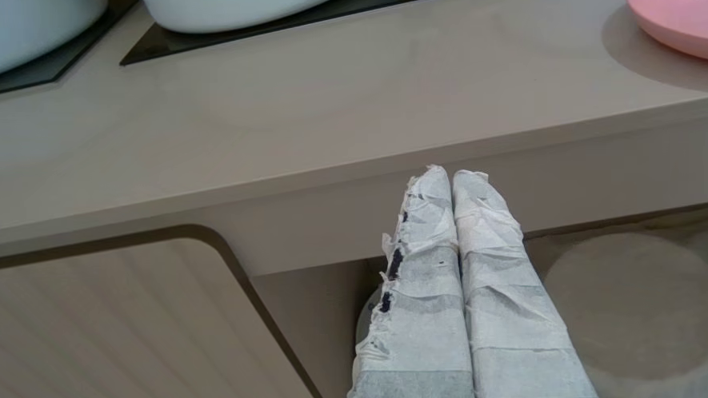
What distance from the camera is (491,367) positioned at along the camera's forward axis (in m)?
0.082

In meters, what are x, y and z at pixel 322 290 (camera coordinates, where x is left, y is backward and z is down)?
(0.037, -0.647, 0.113)

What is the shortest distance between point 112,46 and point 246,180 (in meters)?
0.420

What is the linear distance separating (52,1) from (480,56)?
23.21 inches

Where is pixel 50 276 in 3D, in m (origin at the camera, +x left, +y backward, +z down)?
(0.240, -0.439, 0.063)

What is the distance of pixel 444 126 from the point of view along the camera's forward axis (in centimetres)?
36.1

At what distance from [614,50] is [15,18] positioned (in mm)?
693

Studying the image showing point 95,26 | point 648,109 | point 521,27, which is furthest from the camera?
point 95,26

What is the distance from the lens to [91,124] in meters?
0.525

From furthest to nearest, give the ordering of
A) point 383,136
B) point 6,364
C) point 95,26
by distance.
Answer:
point 95,26
point 6,364
point 383,136

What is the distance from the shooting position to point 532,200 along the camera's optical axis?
0.380 m

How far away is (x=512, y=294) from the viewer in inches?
3.67

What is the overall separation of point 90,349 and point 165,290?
12.8cm

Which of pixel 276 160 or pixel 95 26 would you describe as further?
pixel 95 26

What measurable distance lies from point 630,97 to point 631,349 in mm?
442

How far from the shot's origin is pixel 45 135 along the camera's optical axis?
53.4 cm

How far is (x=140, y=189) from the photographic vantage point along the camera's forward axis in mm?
406

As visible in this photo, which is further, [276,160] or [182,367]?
[182,367]

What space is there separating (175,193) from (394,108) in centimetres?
17.1

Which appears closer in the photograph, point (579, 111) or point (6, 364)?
point (579, 111)

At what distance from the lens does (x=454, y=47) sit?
453 mm

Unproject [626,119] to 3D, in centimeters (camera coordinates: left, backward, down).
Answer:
(-17.6, -32.1, -5.2)

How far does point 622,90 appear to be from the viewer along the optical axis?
0.340m
